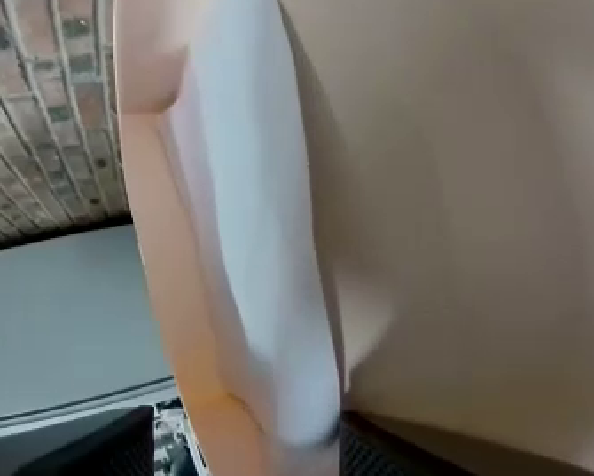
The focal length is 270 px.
What's the camera depth reading for the surface at (148, 158)?
A. 57 millimeters B. 106 millimeters C. 195 millimeters
C
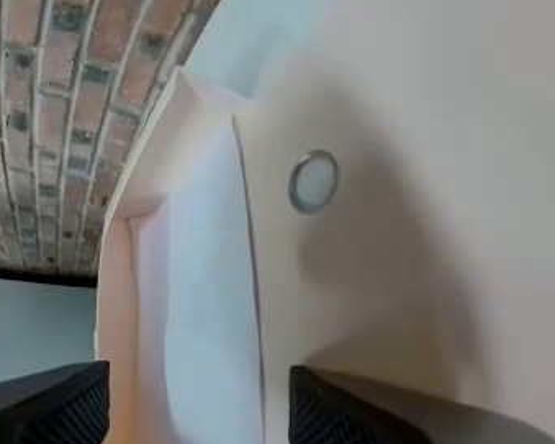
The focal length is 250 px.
What's the camera depth reading for the surface at (208, 299)?
A. 161 millimeters B. 249 millimeters C. 104 millimeters
A
